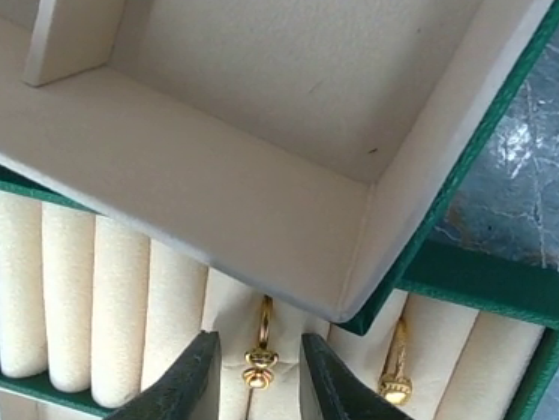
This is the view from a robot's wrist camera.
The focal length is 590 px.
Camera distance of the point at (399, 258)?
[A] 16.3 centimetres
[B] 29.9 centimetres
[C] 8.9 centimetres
[C] 8.9 centimetres
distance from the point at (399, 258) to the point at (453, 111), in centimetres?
2.3 centimetres
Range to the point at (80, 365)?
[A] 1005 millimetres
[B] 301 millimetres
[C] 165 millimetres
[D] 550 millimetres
[C] 165 millimetres
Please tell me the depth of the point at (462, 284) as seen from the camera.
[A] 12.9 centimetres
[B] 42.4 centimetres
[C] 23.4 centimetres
[A] 12.9 centimetres
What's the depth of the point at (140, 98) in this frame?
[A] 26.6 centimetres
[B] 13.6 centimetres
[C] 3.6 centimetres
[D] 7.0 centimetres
[B] 13.6 centimetres
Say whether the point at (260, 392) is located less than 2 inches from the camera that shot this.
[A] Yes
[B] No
[B] No
